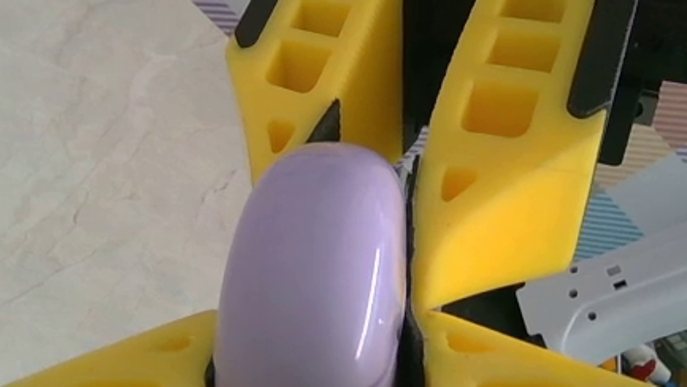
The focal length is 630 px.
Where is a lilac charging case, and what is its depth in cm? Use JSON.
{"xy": [311, 310], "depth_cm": 6.3}
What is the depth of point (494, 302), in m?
0.440
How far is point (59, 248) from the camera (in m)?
0.382
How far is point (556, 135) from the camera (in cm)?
9.2
